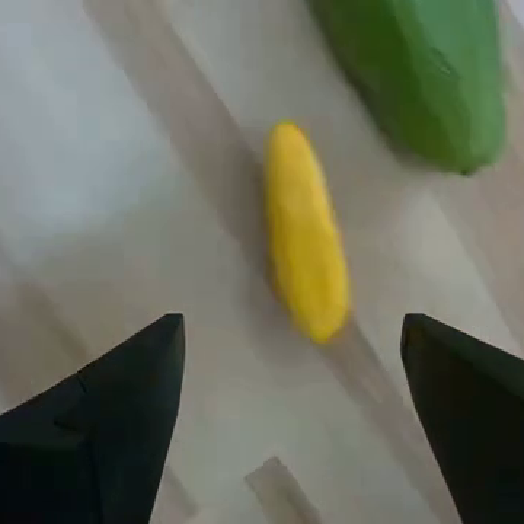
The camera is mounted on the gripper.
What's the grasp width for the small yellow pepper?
About 0.8 inches
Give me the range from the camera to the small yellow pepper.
About 5.2 inches
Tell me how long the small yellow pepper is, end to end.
About 2.5 inches
